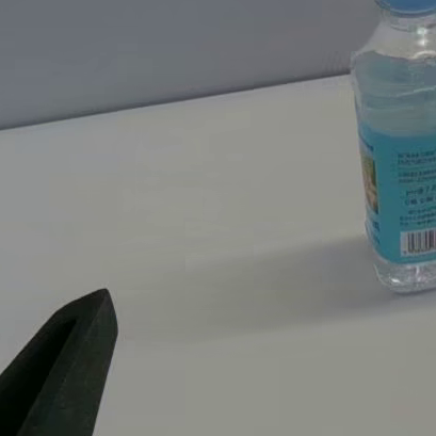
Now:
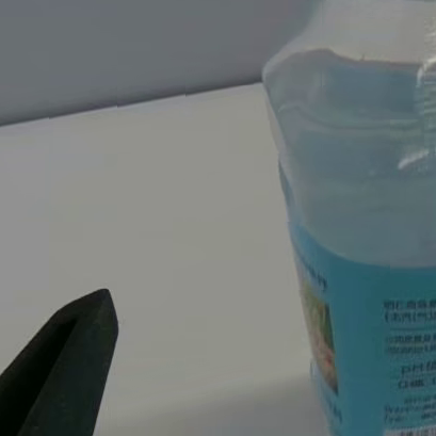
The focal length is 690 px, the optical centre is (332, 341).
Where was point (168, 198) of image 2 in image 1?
[279, 140]
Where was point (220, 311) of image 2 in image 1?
[312, 201]
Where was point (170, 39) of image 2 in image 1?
[280, 40]
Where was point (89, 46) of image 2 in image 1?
[229, 45]
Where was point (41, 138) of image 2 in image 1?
[195, 104]
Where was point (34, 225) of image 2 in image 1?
[198, 154]
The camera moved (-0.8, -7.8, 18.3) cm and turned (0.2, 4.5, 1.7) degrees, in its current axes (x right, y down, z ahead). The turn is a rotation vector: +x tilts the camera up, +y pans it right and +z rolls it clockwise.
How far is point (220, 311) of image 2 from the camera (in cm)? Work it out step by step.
In image 1: (312, 201)
Lens distortion: small
Corrected for the turn = (312, 201) rotated by (-0.2, -4.5, -1.7) degrees = (253, 204)
Shift in y = 204 − 311 = -107 px
Pixels from centre = 204 − 341 = -137 px
Depth = (focal length × move down − pixels from centre × move ahead) / shift = (690 × (-7.8) − (-137) × 18.3) / (-107) = (-5382 − (-2507.1)) / (-107) = -2874.9 / (-107) = 26.9 cm
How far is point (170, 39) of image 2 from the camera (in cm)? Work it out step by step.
In image 1: (280, 40)
Lens distortion: small
Corrected for the turn = (280, 40) rotated by (-0.2, -4.5, -1.7) degrees = (216, 42)
Shift in x = 216 − 170 = 46 px
Pixels from centre = 216 − 332 = -116 px
Depth = (focal length × move right − pixels from centre × move ahead) / shift = (690 × (-0.8) − (-116) × 18.3) / 46 = (-552 − (-2122.8)) / 46 = 1570.8 / 46 = 34.1 cm
